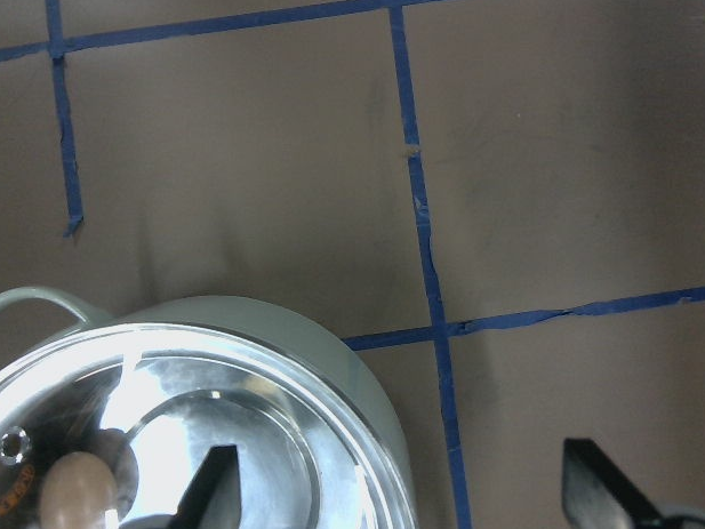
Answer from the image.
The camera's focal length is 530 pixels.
The actual distance between the point at (571, 64) and the point at (146, 111) is close to 0.30 metres.
Seen from the camera, the point at (146, 111) lies at a depth of 0.37 metres.
As far as I can tell, the point at (611, 94) is 0.37 metres from the camera.
The point at (506, 399) appears at a camera distance of 0.37 metres.
In this image, the depth of the point at (613, 173) is roughly 0.37 metres.
The estimated depth of the point at (571, 64) from the camera is 0.37 metres.
The straight-line distance between the point at (605, 250) and the point at (506, 399) is 0.13 metres.
